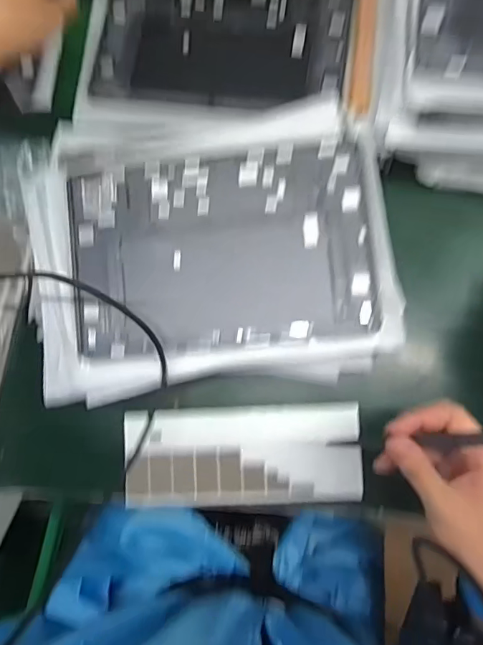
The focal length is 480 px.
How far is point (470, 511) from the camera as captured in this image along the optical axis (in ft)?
1.054

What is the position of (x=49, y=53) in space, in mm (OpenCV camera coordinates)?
(-202, -283, 512)

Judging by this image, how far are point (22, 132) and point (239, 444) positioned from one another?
37.5 centimetres

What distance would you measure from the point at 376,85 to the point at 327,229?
13.7 cm

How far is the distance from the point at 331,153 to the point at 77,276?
24.3 cm

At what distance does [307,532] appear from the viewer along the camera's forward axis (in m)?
0.564

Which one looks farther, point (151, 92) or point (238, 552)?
point (238, 552)

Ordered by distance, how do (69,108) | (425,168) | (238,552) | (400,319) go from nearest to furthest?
(400,319) < (425,168) < (69,108) < (238,552)

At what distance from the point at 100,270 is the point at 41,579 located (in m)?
0.413

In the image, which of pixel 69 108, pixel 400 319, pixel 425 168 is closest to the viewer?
pixel 400 319

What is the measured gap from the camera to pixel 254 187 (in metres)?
0.420

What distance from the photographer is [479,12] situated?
37.6 centimetres

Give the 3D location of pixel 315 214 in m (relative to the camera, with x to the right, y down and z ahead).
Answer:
(0.063, -0.092, 0.415)

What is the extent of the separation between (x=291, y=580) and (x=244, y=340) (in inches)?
12.02

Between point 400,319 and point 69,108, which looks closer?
point 400,319

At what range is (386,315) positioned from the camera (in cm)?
40.0

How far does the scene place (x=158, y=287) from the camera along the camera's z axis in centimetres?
41.6

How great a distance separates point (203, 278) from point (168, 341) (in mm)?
62

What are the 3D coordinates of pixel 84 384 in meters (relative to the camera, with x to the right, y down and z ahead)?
(-0.136, 0.054, 0.421)

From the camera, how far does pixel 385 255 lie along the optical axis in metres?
0.405

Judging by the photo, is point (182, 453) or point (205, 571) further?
point (205, 571)

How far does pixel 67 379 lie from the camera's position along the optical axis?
1.376ft

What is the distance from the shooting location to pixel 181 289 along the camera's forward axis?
0.416 m
